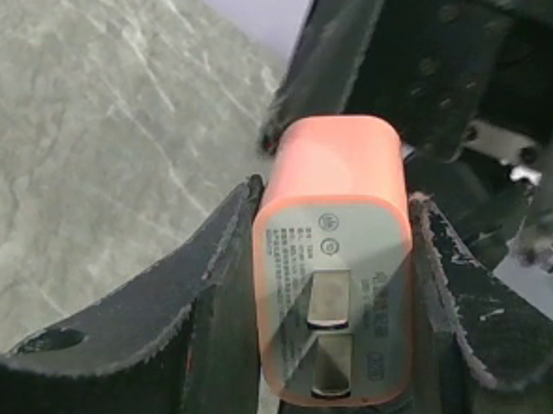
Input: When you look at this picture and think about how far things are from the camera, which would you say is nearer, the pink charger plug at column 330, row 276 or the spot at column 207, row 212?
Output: pink charger plug at column 330, row 276
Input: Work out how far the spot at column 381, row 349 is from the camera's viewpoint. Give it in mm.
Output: 128
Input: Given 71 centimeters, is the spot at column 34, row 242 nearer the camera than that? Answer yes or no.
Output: yes
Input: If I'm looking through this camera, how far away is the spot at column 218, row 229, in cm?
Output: 12
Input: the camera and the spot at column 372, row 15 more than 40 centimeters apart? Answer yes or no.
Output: no
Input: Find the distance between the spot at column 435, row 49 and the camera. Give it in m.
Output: 0.22
